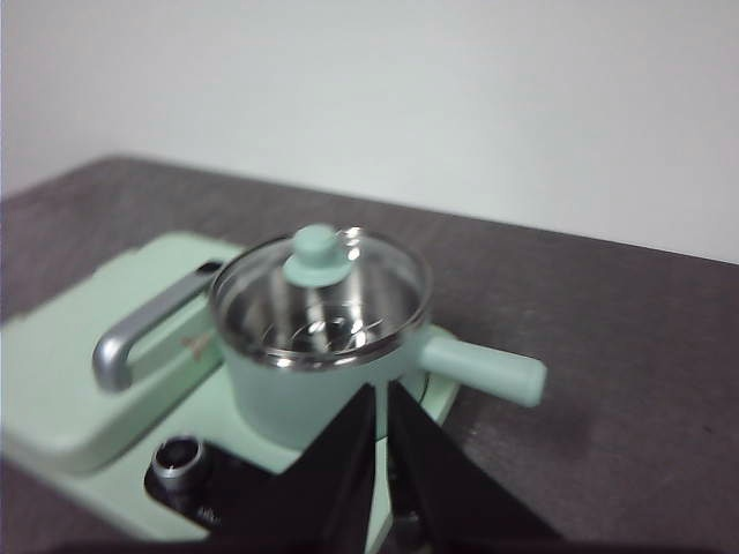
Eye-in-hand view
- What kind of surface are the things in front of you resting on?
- They are resting on a dark, plain, flat surface with a pale wall behind it.
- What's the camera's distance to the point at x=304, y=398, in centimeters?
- 33.4 cm
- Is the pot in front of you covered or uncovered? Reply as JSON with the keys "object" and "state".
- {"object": "pot", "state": "covered"}
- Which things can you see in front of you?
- I can see a pale green toy-like stove with a dark front panel and a silver knob, a pot with a clear lid and a side handle, and a pale green panel with a grey handle.
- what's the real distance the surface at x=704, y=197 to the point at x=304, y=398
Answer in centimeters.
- 55.4 cm
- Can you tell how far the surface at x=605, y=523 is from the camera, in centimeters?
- 37.6 cm
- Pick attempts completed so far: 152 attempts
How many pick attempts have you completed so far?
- 152 attempts
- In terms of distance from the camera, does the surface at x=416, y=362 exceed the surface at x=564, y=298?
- nope
